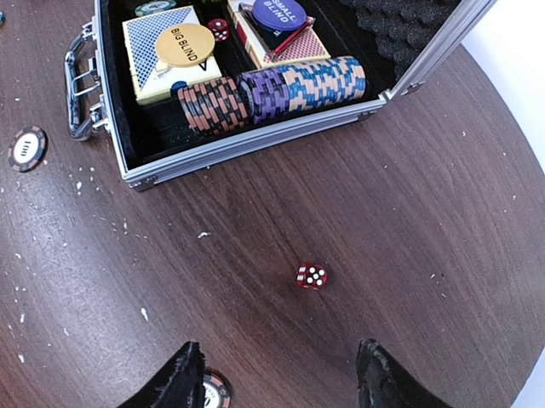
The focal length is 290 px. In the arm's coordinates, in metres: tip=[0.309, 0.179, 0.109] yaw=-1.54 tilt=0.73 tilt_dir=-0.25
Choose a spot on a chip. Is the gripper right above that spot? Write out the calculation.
Chip: pixel (29, 144)
Spot straight below the gripper: (247, 322)
Offset right in the image ≈ -0.184 m
Offset up in the image ≈ 0.121 m
Image right, in the arm's axes = (cos(yaw), sin(yaw)) = (cos(-1.54), sin(-1.54)) = (0.031, -1.000)
Image up, in the arm's axes = (-sin(yaw), cos(yaw)) = (1.000, 0.031)
Move = offset right × image right + offset up × image up = -0.184 × (0.031, -1.000) + 0.121 × (1.000, 0.031) = (0.115, 0.188) m
Goal = tip + move = (0.309, 0.179) + (0.115, 0.188) = (0.424, 0.367) m
Distance to move = √(0.115² + 0.188²) = 0.220 m
Lined up (within 0.02 m)? 0.220 ≥ 0.02, so no
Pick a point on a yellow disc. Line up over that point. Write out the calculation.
Yellow disc: pixel (186, 44)
Spot straight below the gripper: (247, 322)
Offset right in the image ≈ -0.057 m
Offset up in the image ≈ 0.196 m
Image right, in the arm's axes = (cos(yaw), sin(yaw)) = (cos(-1.54), sin(-1.54)) = (0.031, -1.000)
Image up, in the arm's axes = (-sin(yaw), cos(yaw)) = (1.000, 0.031)
Move = offset right × image right + offset up × image up = -0.057 × (0.031, -1.000) + 0.196 × (1.000, 0.031) = (0.194, 0.063) m
Goal = tip + move = (0.309, 0.179) + (0.194, 0.063) = (0.503, 0.242) m
Distance to move = √(0.194² + 0.063²) = 0.204 m
Already lined up (within 0.02 m)? 0.204 ≥ 0.02, so no
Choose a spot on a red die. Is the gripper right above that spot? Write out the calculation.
Red die: pixel (311, 274)
Spot straight below the gripper: (247, 322)
Offset right in the image ≈ 0.043 m
Offset up in the image ≈ 0.033 m
Image right, in the arm's axes = (cos(yaw), sin(yaw)) = (cos(-1.54), sin(-1.54)) = (0.031, -1.000)
Image up, in the arm's axes = (-sin(yaw), cos(yaw)) = (1.000, 0.031)
Move = offset right × image right + offset up × image up = 0.043 × (0.031, -1.000) + 0.033 × (1.000, 0.031) = (0.034, -0.042) m
Goal = tip + move = (0.309, 0.179) + (0.034, -0.042) = (0.343, 0.137) m
Distance to move = √(0.034² + (-0.042)²) = 0.054 m
Lined up (within 0.02 m)? 0.054 ≥ 0.02, so no
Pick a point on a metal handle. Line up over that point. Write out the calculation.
Metal handle: pixel (80, 131)
Spot straight below the gripper: (247, 322)
Offset right in the image ≈ -0.128 m
Offset up in the image ≈ 0.125 m
Image right, in the arm's axes = (cos(yaw), sin(yaw)) = (cos(-1.54), sin(-1.54)) = (0.031, -1.000)
Image up, in the arm's axes = (-sin(yaw), cos(yaw)) = (1.000, 0.031)
Move = offset right × image right + offset up × image up = -0.128 × (0.031, -1.000) + 0.125 × (1.000, 0.031) = (0.121, 0.132) m
Goal = tip + move = (0.309, 0.179) + (0.121, 0.132) = (0.430, 0.311) m
Distance to move = √(0.121² + 0.132²) = 0.179 m
Already lined up (within 0.02 m)? 0.179 ≥ 0.02, so no
